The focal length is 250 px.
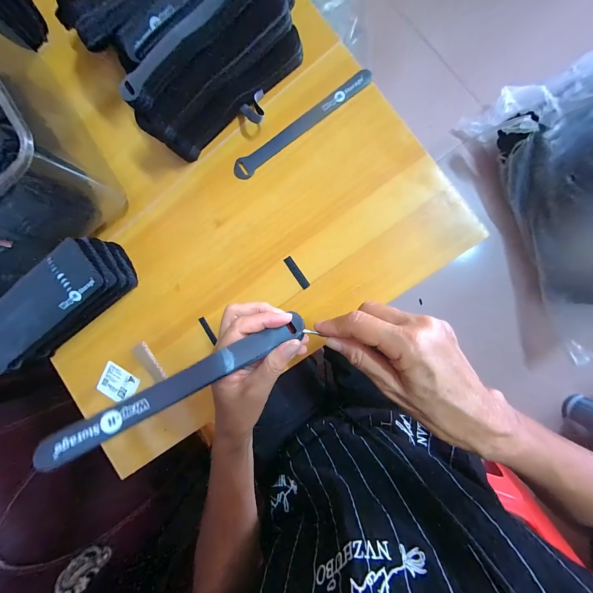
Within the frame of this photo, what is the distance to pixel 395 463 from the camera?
273 mm

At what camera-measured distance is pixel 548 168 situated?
582 millimetres

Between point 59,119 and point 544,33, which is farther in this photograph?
point 544,33

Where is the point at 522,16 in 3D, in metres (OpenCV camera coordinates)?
(0.794, -0.983, 0.891)

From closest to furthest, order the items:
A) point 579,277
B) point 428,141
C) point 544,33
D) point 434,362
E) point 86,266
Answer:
point 434,362
point 86,266
point 579,277
point 428,141
point 544,33

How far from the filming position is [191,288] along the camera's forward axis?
35.6 centimetres

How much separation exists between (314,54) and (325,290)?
29.9 centimetres

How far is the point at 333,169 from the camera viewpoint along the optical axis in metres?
0.321

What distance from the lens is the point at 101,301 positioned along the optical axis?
1.138 ft

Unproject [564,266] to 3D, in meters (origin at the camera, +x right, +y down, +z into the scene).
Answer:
(0.651, -0.073, 0.616)

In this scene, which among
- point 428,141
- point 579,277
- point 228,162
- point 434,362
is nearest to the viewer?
point 434,362

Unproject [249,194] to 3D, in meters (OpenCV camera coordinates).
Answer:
(-0.063, -0.137, 0.342)

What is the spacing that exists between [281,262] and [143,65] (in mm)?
258

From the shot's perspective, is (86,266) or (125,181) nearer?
(86,266)

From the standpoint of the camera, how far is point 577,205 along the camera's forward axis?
21.77 inches

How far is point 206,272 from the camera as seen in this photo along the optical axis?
352mm

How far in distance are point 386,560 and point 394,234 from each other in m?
0.302

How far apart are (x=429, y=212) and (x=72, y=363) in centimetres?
55.0

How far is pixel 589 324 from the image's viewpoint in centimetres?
62.1

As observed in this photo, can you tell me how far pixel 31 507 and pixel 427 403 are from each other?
54.3cm

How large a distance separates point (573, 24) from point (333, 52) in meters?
1.123

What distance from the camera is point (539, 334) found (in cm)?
71.6
